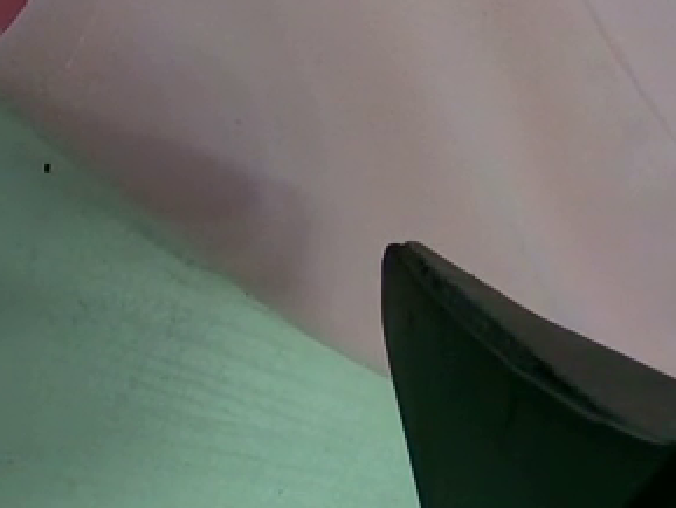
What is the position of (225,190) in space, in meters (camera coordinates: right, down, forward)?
(-0.022, -0.012, 0.176)

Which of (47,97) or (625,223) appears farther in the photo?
(625,223)

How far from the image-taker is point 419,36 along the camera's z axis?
189 mm

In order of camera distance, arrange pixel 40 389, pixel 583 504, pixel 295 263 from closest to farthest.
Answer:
pixel 583 504 → pixel 40 389 → pixel 295 263

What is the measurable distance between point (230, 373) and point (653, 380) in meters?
0.109

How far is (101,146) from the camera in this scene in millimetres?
157

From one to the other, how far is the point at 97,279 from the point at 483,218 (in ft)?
0.306

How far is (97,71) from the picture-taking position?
5.97 inches

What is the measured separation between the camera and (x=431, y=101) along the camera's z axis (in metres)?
0.197

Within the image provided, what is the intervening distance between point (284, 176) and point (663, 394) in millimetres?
102

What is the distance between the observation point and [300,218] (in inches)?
7.42

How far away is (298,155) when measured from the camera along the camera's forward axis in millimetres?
182

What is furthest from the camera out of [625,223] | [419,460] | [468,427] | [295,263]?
[625,223]

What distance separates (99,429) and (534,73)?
12.1cm

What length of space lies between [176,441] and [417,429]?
73mm

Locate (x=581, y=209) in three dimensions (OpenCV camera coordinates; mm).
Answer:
(58, -11, 237)

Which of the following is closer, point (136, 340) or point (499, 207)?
point (136, 340)

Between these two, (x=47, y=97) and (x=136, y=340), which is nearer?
(x=47, y=97)

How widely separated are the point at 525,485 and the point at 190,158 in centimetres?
9.4

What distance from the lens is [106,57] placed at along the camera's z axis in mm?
152

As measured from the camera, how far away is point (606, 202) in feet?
0.792

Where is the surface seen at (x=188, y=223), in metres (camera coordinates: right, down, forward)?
(-0.028, -0.006, 0.174)

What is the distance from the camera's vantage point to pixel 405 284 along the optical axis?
0.140m
